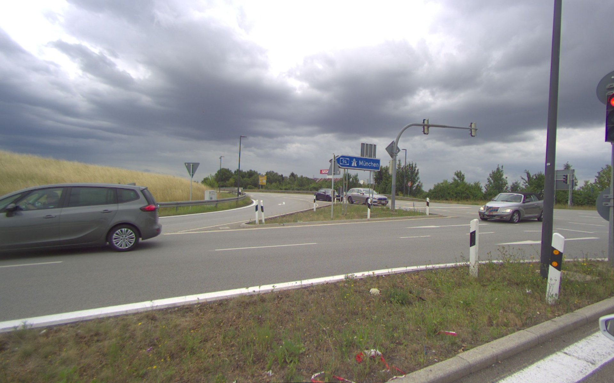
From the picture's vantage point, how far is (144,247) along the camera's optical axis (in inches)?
313

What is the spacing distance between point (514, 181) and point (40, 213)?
5015cm

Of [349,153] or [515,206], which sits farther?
[349,153]

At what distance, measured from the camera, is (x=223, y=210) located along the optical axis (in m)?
19.9

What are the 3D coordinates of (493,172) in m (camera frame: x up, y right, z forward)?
(2.85, 25.43, 43.54)

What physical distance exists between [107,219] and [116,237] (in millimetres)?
460

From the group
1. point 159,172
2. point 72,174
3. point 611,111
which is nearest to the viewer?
point 611,111

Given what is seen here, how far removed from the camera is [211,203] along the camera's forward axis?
23.1 m

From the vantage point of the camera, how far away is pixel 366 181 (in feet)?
195

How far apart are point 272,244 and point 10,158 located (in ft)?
110

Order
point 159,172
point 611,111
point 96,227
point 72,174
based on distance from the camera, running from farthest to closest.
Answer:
1. point 159,172
2. point 72,174
3. point 96,227
4. point 611,111

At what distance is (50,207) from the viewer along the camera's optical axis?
6.96 metres

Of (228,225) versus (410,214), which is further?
(410,214)

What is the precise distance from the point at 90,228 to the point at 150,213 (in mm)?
1271

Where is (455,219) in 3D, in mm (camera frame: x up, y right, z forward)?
(-1202, 7235, 15590)

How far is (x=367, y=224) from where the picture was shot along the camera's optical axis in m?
13.4

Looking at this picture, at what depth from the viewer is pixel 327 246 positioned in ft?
26.8

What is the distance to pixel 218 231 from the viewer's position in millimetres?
10953

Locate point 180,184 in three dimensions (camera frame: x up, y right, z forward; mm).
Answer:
(817, -11938, 29220)

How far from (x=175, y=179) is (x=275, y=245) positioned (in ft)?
93.7

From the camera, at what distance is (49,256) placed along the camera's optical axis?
6876 mm

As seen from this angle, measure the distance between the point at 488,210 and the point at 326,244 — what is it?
1167cm

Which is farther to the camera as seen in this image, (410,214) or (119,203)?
(410,214)
